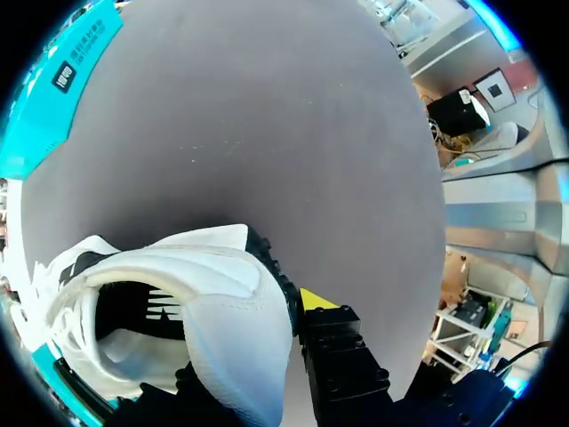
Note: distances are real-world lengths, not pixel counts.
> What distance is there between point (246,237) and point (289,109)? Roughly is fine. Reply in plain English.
~16 cm
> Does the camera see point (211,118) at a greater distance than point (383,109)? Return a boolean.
false
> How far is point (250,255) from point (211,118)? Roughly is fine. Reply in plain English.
17 cm
